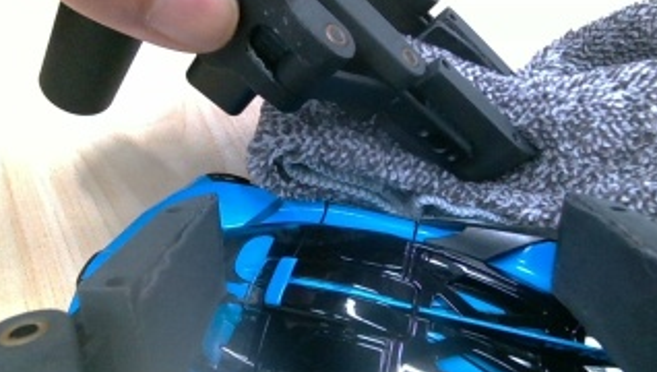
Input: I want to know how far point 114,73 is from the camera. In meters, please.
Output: 0.149m or so.
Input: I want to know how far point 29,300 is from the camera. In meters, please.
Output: 0.141m or so.
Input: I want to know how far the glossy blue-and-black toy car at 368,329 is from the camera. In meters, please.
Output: 0.089m or so.
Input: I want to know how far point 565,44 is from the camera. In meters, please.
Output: 0.144m or so.
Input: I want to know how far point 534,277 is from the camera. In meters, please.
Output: 0.097m or so.
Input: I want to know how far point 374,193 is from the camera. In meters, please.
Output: 0.122m or so.
